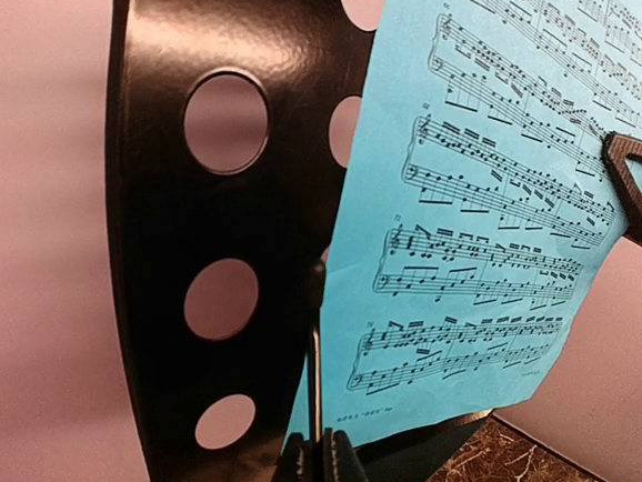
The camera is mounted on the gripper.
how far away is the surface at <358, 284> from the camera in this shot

128 mm

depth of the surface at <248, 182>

87 mm

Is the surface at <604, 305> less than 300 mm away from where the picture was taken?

nope

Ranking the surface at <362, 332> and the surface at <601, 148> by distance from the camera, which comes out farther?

the surface at <601, 148>

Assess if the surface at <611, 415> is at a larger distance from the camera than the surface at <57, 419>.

yep

